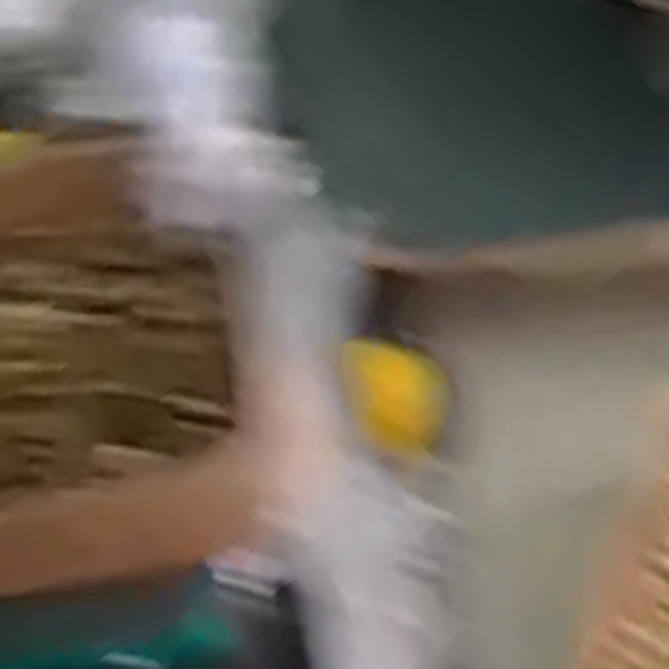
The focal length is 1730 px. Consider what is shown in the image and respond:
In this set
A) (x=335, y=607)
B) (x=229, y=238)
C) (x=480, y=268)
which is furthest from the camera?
(x=480, y=268)

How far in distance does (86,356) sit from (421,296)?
0.15 m

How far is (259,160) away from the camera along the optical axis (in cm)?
65.1

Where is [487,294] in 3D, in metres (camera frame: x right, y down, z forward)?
(0.065, -0.017, 0.740)

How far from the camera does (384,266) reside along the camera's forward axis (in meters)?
0.73

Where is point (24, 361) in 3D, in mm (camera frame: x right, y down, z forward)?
(-118, 10, 657)

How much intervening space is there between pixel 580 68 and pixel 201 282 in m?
0.24

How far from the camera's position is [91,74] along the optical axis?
71.6 centimetres

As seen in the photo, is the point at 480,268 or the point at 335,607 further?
the point at 480,268

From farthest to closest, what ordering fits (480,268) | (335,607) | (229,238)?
1. (480,268)
2. (229,238)
3. (335,607)

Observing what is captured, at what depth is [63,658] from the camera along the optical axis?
0.60 metres

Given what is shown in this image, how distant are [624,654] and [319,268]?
0.640 feet

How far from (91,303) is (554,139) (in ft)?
0.80

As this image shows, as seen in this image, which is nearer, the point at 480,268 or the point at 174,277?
the point at 174,277

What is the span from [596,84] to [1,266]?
0.953 ft

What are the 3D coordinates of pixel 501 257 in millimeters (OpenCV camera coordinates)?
(71, -33, 739)

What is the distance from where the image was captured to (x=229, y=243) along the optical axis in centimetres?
67.0

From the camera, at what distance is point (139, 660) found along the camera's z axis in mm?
605

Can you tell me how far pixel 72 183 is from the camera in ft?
2.24

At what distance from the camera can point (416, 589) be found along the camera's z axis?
0.66 meters

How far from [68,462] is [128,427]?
0.080 ft

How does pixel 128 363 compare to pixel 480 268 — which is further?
pixel 480 268

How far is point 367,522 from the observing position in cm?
65.4
